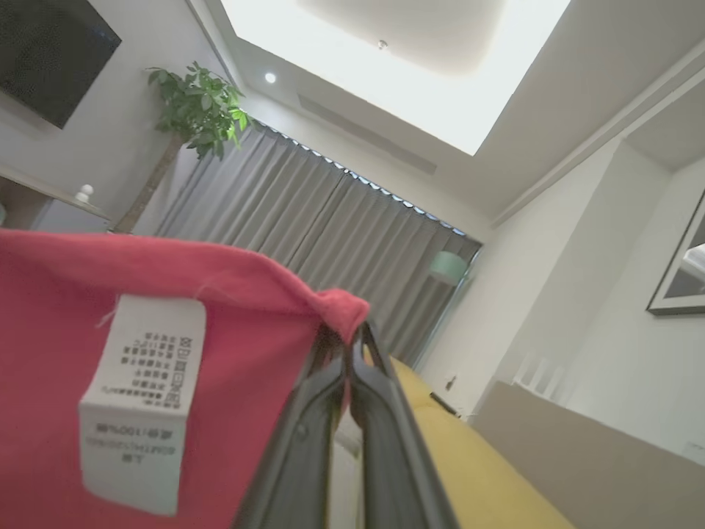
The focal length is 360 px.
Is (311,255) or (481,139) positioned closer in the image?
(481,139)

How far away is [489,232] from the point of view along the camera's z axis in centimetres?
354.8

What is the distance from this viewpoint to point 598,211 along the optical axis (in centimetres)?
164.4

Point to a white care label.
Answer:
[142,400]

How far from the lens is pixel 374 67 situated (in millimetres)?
2856

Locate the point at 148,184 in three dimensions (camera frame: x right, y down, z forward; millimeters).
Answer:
(-1754, -685, 3118)

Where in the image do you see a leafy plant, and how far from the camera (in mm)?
(200, 111), 2988 mm

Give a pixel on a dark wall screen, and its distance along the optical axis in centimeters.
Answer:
[20,52], 191.1 centimeters

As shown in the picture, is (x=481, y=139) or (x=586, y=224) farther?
(x=481, y=139)

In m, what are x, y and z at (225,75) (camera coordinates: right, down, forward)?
(-1.264, -1.870, 3.684)

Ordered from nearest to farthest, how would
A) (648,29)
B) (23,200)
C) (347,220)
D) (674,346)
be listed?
(674,346)
(648,29)
(23,200)
(347,220)

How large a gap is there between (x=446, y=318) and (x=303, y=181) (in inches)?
77.37

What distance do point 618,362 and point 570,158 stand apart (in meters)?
1.349

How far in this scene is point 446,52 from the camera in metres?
2.361

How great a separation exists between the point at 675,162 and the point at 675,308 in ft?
2.773

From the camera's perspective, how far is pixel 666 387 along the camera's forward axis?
3.377ft

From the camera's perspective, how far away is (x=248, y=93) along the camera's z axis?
3922 mm

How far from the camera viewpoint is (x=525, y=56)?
1.975 m

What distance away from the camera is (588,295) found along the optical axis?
1.577 metres

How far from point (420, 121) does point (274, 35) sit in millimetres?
1400
